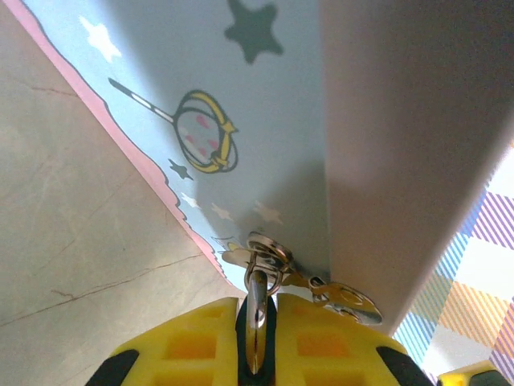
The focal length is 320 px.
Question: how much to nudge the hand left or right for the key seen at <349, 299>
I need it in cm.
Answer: right by 2.4

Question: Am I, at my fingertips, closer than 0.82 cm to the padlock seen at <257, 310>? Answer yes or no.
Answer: no

